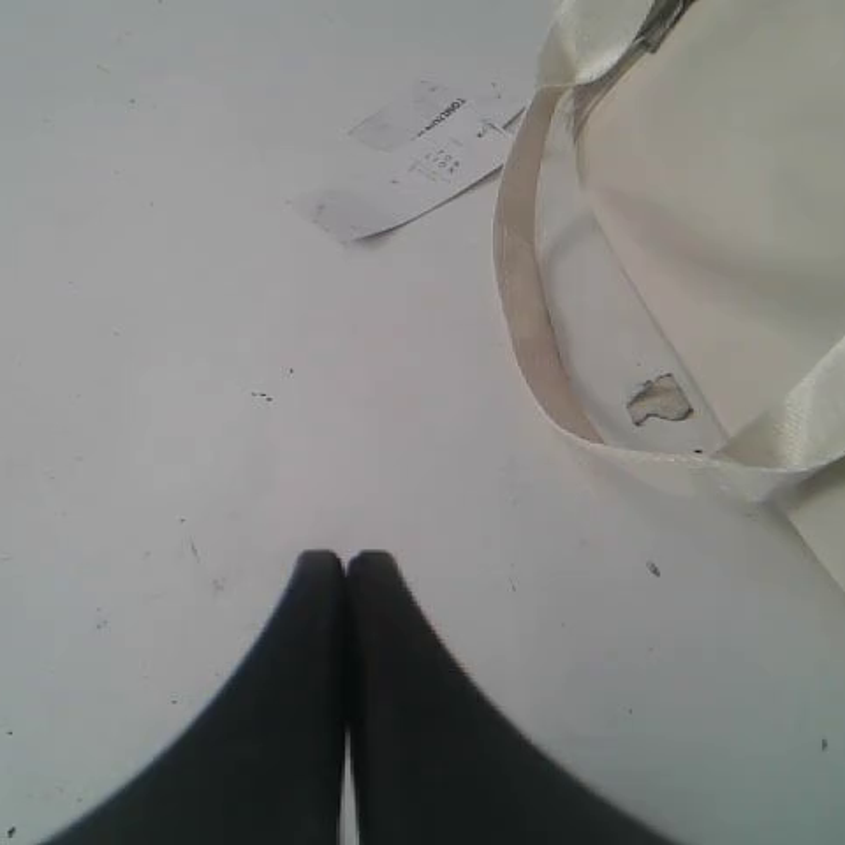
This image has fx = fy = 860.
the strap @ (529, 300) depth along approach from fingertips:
0.24 m.
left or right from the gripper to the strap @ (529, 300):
Right.
